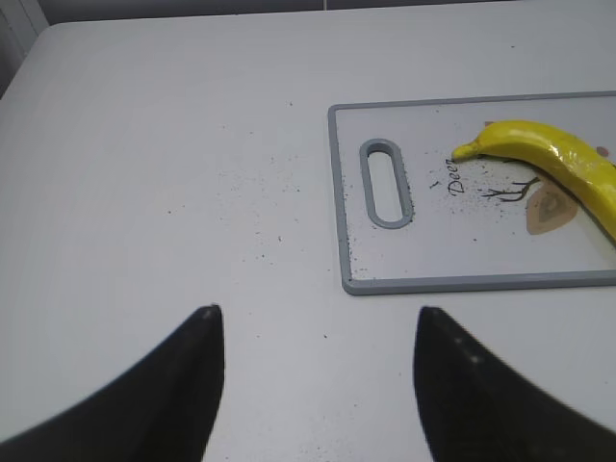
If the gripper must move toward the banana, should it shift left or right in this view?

right

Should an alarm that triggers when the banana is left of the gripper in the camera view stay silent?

yes

